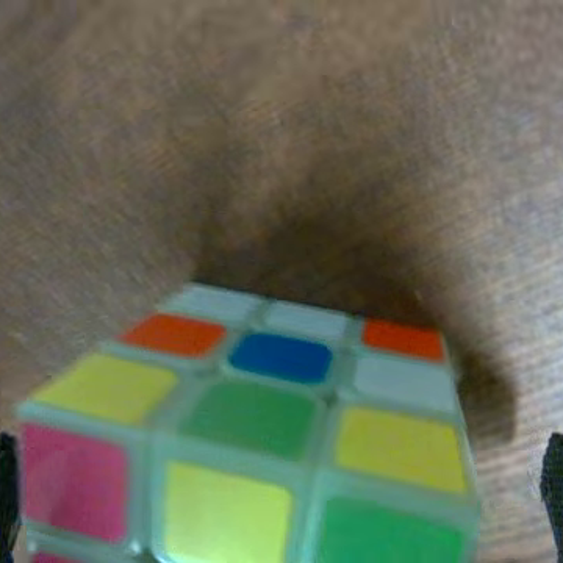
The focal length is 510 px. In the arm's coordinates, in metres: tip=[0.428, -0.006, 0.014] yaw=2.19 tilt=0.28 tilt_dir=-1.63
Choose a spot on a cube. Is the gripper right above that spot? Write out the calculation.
Cube: at (261, 438)
Going straight down, the gripper lands at: (294, 405)
Error right in the image ≈ 0.005 m (measured parallel to the ground, though from here the point appears left of the landing spot)
Error up in the image ≈ 0.023 m (measured parallel to the ground, though from here the point appears below the landing spot)
Image right, in the arm's axes = (cos(yaw), sin(yaw)) = (cos(2.19), sin(2.19)) = (-0.580, 0.814)
Image up, in the arm's axes = (-sin(yaw), cos(yaw)) = (-0.814, -0.580)
Move = error right * image right + error up * image up = 0.005 * (-0.580, 0.814) + 0.023 * (-0.814, -0.580) = (-0.022, -0.009) m
New position = tip + move = (0.428, -0.006) + (-0.022, -0.009) = (0.406, -0.015) m
Length of the move = sqrt((-0.022)^2 + (-0.009)^2) = 0.024 m
Lined up (within 0.02 m)? 0.024 >= 0.02, so no
